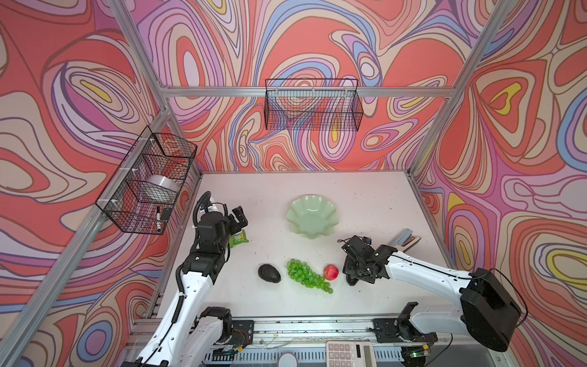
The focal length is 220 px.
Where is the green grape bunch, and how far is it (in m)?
(299, 270), 0.828 m
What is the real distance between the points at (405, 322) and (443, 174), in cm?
68.7
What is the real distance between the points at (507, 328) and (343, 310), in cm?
48.0
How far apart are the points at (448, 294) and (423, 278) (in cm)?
5.3
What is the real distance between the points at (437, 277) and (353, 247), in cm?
23.6
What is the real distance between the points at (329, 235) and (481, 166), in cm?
60.8
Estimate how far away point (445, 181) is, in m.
1.012
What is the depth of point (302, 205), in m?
1.045
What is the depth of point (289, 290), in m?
0.844
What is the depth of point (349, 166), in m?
1.272
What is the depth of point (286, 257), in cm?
92.6
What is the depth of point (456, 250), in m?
0.946
